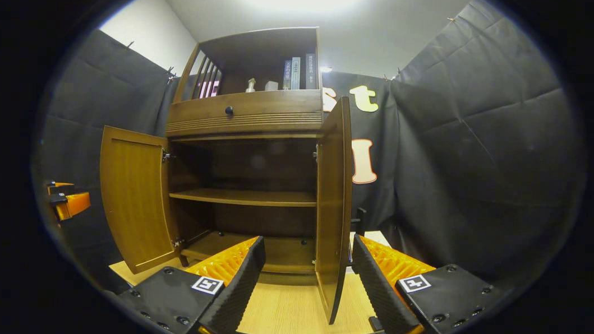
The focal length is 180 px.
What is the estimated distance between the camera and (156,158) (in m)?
0.465

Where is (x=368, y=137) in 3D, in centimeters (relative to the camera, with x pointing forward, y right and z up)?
(115.3, 49.3, 23.4)

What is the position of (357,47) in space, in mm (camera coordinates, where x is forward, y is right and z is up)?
(1252, 540, 1252)

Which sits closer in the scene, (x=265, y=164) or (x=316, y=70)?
(x=316, y=70)

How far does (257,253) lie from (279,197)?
0.446 m

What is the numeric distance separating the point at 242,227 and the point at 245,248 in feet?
2.601

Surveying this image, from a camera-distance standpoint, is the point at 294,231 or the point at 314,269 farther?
the point at 294,231

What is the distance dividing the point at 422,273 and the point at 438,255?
87.2cm

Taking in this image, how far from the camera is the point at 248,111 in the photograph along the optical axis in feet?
1.682

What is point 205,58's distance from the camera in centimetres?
70.6

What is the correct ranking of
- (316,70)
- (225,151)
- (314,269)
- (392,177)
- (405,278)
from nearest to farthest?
1. (405,278)
2. (314,269)
3. (316,70)
4. (225,151)
5. (392,177)

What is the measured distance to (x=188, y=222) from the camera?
0.605 metres

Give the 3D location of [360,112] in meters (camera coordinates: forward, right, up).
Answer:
(1.199, 0.459, 0.453)

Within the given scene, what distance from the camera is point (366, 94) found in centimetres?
124.4

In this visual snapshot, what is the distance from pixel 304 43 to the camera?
67.9 cm

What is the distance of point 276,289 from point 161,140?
2.285ft

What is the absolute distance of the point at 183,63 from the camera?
1193mm

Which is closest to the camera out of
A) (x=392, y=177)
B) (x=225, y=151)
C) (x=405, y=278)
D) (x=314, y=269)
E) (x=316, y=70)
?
(x=405, y=278)

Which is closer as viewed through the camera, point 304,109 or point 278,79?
point 304,109

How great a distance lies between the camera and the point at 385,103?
1.207 metres

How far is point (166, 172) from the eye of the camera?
50.8 centimetres

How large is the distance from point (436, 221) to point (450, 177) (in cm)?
24.8

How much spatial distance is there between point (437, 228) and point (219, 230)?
1.086 m
